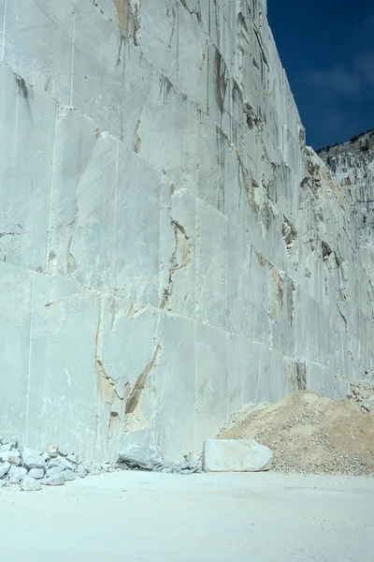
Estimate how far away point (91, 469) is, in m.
7.422
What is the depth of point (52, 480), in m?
6.186
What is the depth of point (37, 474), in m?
6.223
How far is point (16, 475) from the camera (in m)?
5.980
